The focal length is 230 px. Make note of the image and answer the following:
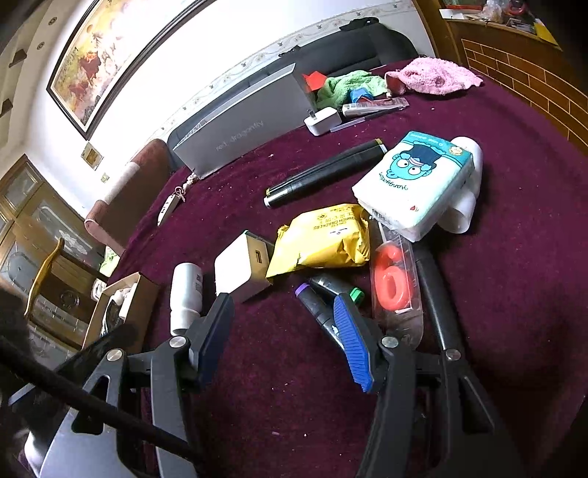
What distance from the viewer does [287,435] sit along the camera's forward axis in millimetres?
105

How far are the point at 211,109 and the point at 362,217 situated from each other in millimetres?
1524

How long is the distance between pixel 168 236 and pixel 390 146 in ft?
1.279

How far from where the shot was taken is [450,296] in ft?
0.352

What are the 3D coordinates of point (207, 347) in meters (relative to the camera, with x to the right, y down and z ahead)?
(-0.028, 0.039, 0.074)

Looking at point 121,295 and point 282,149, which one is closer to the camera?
point 121,295

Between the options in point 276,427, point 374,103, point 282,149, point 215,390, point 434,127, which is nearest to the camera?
point 276,427

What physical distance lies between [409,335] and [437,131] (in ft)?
0.731

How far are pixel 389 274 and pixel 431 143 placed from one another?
0.306ft

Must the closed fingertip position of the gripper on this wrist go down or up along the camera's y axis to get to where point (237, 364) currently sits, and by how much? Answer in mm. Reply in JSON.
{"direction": "down", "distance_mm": 60}

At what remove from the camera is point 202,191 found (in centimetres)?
42.1

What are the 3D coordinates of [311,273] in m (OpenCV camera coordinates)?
(0.020, 0.022, 0.158)

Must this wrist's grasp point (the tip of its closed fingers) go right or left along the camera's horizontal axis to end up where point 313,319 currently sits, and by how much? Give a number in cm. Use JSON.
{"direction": "right", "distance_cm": 2.1}

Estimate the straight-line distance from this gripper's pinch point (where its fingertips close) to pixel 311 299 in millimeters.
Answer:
24

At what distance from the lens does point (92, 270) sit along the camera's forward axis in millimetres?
768

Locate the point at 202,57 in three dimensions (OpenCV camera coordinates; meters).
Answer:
(-0.561, -1.294, 1.128)

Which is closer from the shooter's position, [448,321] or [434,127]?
[448,321]

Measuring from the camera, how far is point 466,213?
10.8cm

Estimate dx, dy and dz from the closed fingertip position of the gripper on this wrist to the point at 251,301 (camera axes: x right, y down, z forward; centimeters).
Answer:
(-2.8, 1.5, 6.2)

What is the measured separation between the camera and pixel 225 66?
3.935 ft

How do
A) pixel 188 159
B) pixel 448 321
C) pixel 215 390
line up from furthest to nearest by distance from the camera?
pixel 188 159 → pixel 215 390 → pixel 448 321

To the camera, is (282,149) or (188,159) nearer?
(282,149)

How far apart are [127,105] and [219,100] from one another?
0.948 meters

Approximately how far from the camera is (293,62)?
3.407 ft

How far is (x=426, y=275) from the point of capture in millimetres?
112

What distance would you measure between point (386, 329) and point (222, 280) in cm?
13.7

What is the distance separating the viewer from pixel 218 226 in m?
0.303
